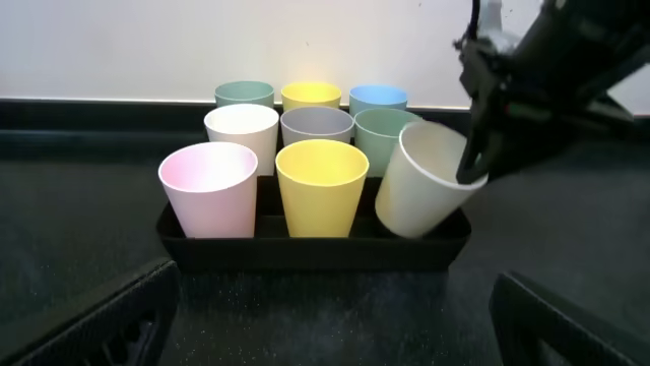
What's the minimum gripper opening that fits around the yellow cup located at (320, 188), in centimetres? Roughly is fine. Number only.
7
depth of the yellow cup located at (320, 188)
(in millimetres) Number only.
246
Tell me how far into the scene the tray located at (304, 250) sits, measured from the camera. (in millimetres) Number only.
273
